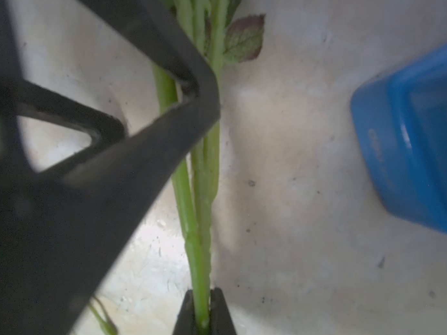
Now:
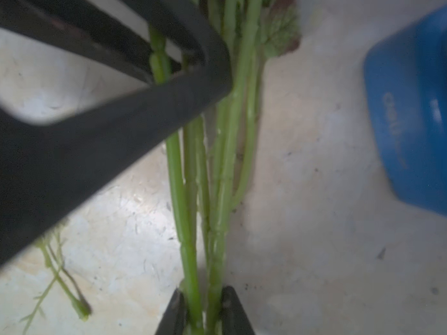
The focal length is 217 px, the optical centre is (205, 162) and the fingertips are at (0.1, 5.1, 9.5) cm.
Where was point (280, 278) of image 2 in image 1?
[293, 290]
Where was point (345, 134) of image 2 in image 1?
[340, 161]
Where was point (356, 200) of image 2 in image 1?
[355, 216]
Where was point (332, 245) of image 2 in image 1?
[337, 257]
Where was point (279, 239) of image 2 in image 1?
[290, 253]
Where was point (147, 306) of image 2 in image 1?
[171, 324]
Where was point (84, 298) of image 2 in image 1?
[111, 320]
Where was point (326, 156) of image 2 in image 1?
[325, 180]
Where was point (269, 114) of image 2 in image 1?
[274, 147]
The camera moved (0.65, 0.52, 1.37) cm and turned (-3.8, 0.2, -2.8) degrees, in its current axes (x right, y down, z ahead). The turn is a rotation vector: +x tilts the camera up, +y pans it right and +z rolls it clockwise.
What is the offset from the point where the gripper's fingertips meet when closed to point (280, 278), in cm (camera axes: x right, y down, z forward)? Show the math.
In image 1: (293, 290)
Lens distortion: small
With the camera's turn undone = (293, 290) rotated by (3.8, -0.2, 2.8) degrees = (283, 275)
Disparity in x = 283 - 280 = 3 px, too small to triangulate
Depth by eye ≈ 8.9 cm
Right of the camera ≈ 3.1 cm
Down from the camera ≈ 4.4 cm
Offset = (right, down, depth) - fingertips = (3.1, 4.4, 8.9) - (0.1, 5.1, 9.5) = (3.0, -0.7, -0.6) cm
Between the fingers? maybe
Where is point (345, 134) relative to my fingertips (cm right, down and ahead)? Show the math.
In image 1: (340, 161)
Lens distortion: small
With the camera's turn undone = (340, 161) rotated by (3.8, -0.2, 2.8) degrees = (339, 153)
Disparity in y = 153 - 134 = 19 px
Pixels from centre = 153 - 162 = -9 px
Depth = (focal length · move down - pixels from centre · move ahead) / disparity = (217 · 0.52 - (-9) · 1.37) / 19 = (112.84 - (-12.33)) / 19 = 125.17 / 19 = 6.6 cm
Right of the camera = (x - centre x) · depth / focal length = (345 - 205) · 6.6 / 217 = 4.3 cm
Down from the camera = (y - centre y) · depth / focal length = (134 - 162) · 6.6 / 217 = -0.9 cm
Offset = (right, down, depth) - fingertips = (4.3, -0.9, 6.6) - (0.1, 5.1, 9.5) = (4.2, -6.0, -2.9) cm
Between the fingers? no
